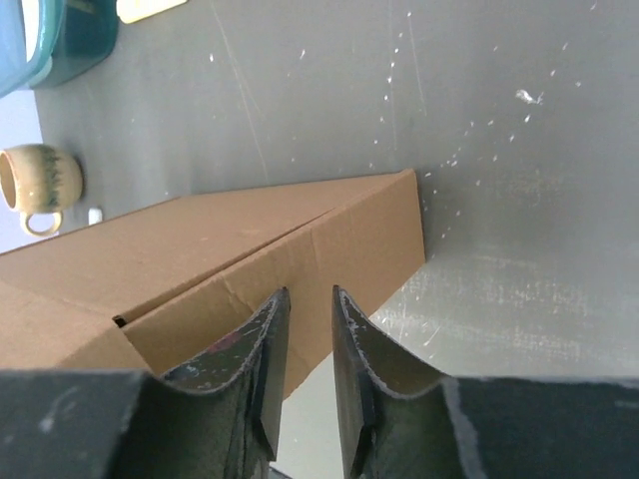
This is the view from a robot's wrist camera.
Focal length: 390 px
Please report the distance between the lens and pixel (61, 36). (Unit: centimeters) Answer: 41.1 centimeters
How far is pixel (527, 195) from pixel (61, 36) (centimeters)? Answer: 47.7 centimeters
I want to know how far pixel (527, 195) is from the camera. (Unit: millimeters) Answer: 205 millimeters
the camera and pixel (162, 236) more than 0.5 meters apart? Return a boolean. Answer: False
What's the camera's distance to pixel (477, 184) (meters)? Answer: 0.221 meters
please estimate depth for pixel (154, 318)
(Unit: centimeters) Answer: 11.5 centimeters
